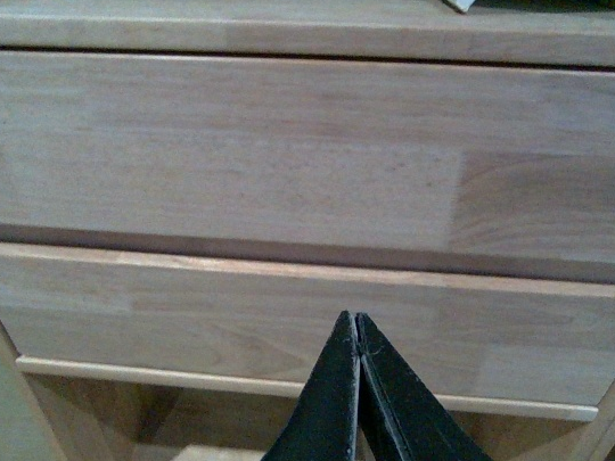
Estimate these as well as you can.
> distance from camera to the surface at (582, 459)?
Its depth is about 18.0 in.
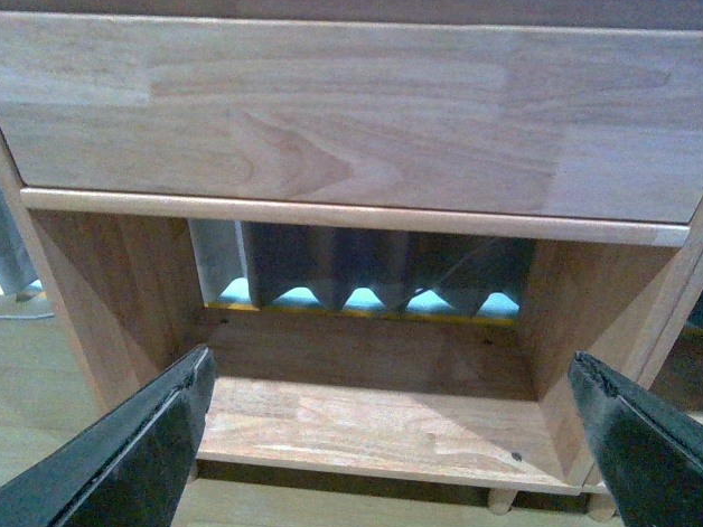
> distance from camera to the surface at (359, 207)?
Its depth is about 14.5 in.
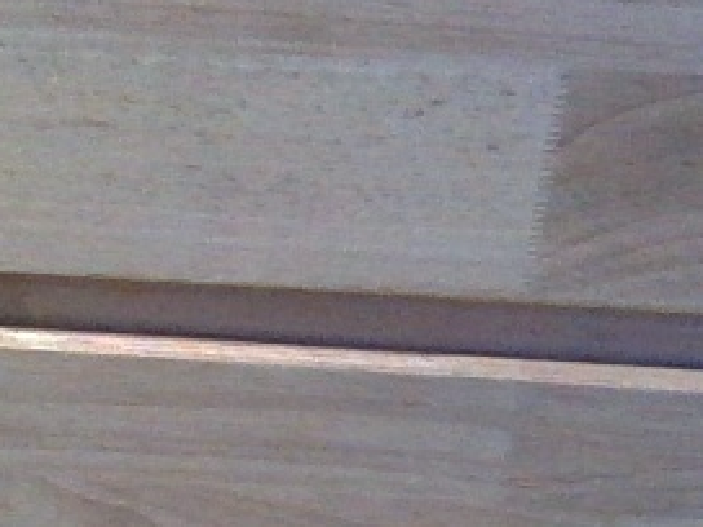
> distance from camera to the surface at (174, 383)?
Its depth is about 15.1 in.
